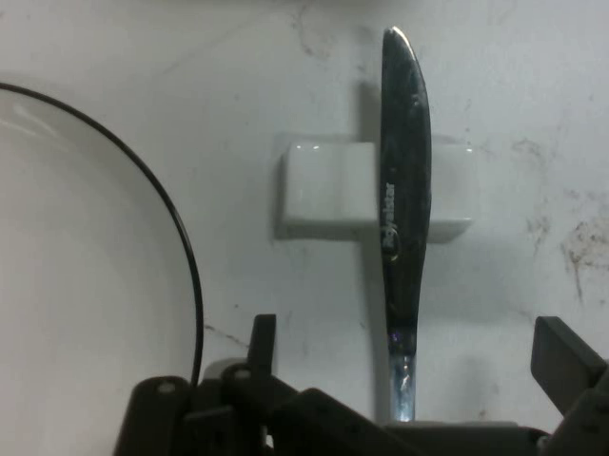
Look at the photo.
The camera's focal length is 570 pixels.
Input: I'd like the distance from the camera to point (361, 209).
(A) 19 in
(B) 9 in
Output: B
Input: what is distance of point (171, 180) to the camera
(A) 9 in
(B) 17 in
Output: A
Input: How far off is point (595, 47) from whoever took this picture?
(A) 10 in
(B) 41 in
(C) 20 in
Output: A
Input: Could you estimate how far point (243, 285) is from the camera?
(A) 9 in
(B) 6 in
(C) 4 in
(D) 14 in
Output: A
